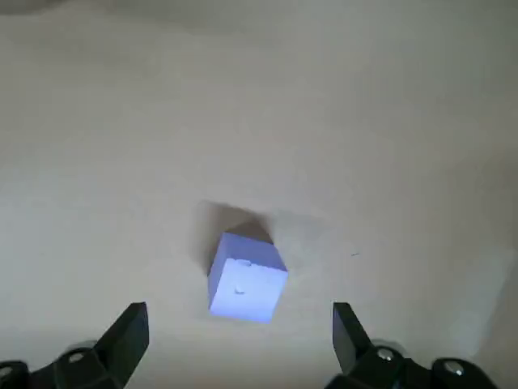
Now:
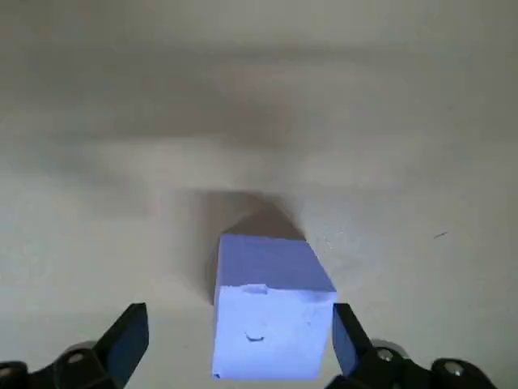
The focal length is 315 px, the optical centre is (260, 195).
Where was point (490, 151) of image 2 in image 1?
[388, 207]
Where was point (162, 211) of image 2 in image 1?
[188, 213]
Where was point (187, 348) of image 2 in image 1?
[183, 306]
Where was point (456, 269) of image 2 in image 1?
[363, 278]
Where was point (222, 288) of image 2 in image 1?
[227, 259]
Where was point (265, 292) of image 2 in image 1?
[250, 265]
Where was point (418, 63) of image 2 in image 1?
[352, 152]
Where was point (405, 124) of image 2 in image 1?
[342, 184]
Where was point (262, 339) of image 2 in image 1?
[243, 293]
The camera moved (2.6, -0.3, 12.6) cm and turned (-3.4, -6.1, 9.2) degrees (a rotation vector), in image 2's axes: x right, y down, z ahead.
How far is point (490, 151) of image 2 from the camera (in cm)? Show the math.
In image 1: (388, 207)
Lens distortion: small
With the camera's turn undone = (388, 207) rotated by (3.4, 6.1, -9.2) degrees = (428, 164)
Shift in x = 428 - 490 = -62 px
Pixels from centre = 428 - 260 = 168 px
Depth = (focal length * move right - pixels from centre * move ahead) / shift = (315 * 2.6 - 168 * 12.6) / (-62) = (819 - 2116.8) / (-62) = -1297.8 / (-62) = 20.9 cm
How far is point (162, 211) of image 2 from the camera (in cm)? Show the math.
In image 1: (188, 213)
Lens distortion: small
With the camera's turn undone = (188, 213) rotated by (3.4, 6.1, -9.2) degrees = (225, 203)
Shift in x = 225 - 162 = 63 px
Pixels from centre = 225 - 260 = -35 px
Depth = (focal length * move right - pixels from centre * move ahead) / shift = (315 * 2.6 - (-35) * 12.6) / 63 = (819 - (-441)) / 63 = 1260 / 63 = 20.0 cm
